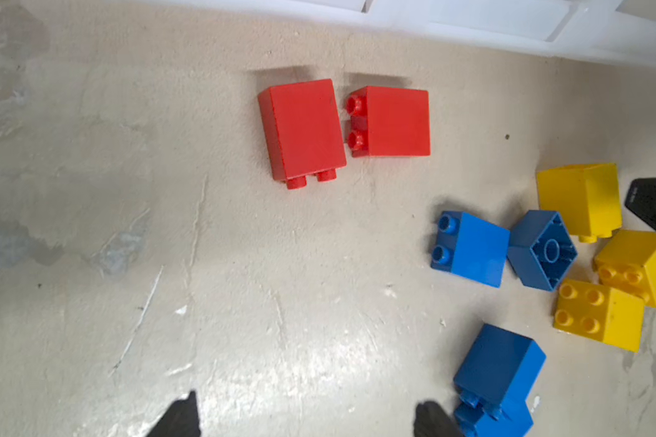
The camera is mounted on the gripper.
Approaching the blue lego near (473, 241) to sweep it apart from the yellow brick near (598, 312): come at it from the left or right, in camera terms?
right
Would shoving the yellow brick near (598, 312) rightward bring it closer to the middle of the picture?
no
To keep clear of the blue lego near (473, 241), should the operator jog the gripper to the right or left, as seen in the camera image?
left
